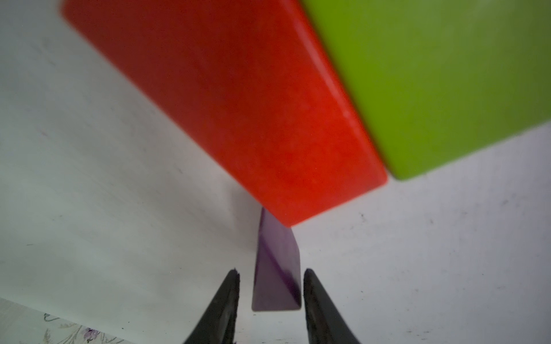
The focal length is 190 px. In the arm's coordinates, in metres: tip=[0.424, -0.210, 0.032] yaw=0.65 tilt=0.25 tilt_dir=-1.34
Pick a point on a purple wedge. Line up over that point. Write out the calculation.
Purple wedge: pixel (277, 250)
Spot straight below the gripper: (272, 278)
Gap right in the image ≈ 0.001 m
Gap up in the image ≈ 0.022 m
Image right, in the arm's axes = (cos(yaw), sin(yaw)) = (cos(0.65), sin(0.65)) = (0.796, 0.605)
Image up, in the arm's axes = (-sin(yaw), cos(yaw)) = (-0.605, 0.796)
Move = gap right * image right + gap up * image up = 0.001 * (0.796, 0.605) + 0.022 * (-0.605, 0.796) = (-0.013, 0.018) m
New position = tip + move = (0.424, -0.210) + (-0.013, 0.018) = (0.411, -0.192) m
Distance to move = sqrt((-0.013)^2 + 0.018^2) = 0.022 m
Lined up before the move (within 0.02 m)? 0.022 >= 0.02, so no
